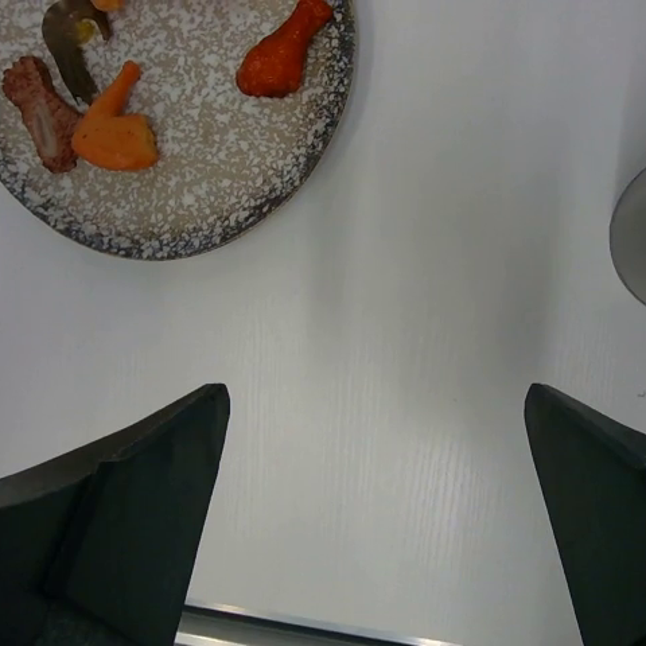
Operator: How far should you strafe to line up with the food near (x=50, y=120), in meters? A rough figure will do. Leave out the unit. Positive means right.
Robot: -0.22
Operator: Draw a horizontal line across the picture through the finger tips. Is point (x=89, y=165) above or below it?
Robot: above
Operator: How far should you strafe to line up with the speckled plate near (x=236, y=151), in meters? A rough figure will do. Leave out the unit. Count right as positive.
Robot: -0.09
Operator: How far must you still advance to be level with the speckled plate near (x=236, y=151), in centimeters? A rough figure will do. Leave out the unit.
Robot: 23
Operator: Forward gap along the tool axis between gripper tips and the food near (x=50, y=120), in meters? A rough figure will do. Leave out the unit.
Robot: 0.26
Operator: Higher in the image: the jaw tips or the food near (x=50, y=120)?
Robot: the food near (x=50, y=120)
